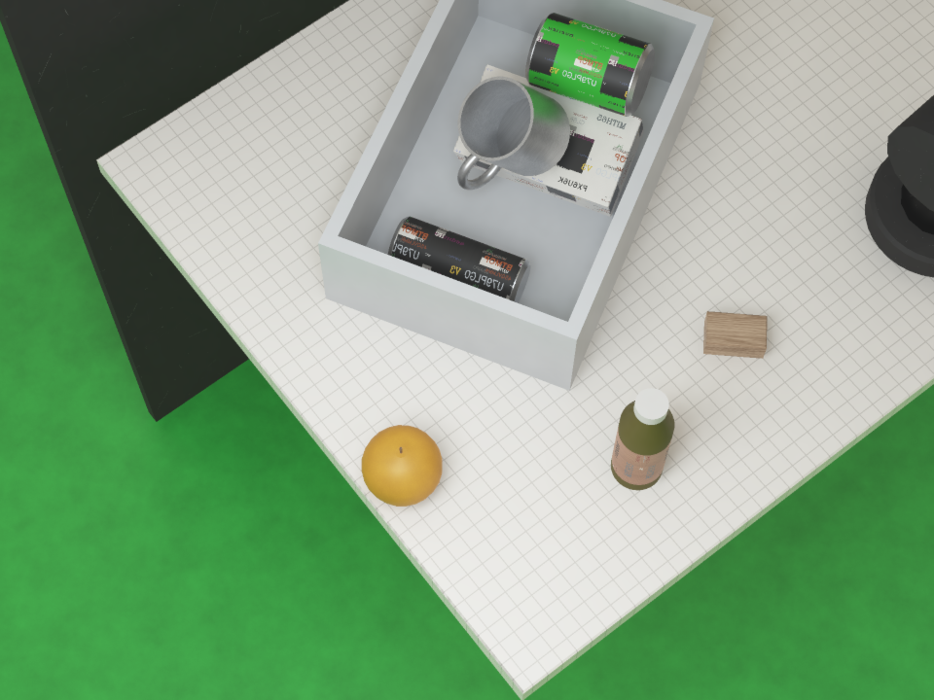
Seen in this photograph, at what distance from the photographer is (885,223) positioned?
1.919 meters

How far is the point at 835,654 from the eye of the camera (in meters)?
2.703

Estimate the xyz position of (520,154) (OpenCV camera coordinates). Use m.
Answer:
(0.051, -0.185, 1.824)

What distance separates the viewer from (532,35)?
2.044 meters

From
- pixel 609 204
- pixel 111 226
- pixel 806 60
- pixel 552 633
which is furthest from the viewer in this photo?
pixel 111 226

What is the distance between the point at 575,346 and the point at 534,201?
9.18 inches

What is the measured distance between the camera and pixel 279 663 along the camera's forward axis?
8.834ft

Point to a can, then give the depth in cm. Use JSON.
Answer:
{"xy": [590, 64], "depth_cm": 185.3}

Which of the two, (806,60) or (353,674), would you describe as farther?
(353,674)

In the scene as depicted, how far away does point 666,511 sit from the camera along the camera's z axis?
1830mm

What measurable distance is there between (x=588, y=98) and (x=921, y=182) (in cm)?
32.7

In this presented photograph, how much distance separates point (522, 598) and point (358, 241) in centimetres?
38.9

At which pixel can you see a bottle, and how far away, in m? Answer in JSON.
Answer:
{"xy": [642, 440], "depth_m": 1.734}

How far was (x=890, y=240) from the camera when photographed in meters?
1.915

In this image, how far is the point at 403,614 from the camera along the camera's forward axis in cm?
272.3

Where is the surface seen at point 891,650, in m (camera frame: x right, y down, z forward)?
(0.595, 0.422, 2.706)

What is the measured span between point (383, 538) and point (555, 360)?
3.265ft

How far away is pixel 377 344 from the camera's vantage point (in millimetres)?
1899

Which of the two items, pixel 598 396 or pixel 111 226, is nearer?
pixel 598 396
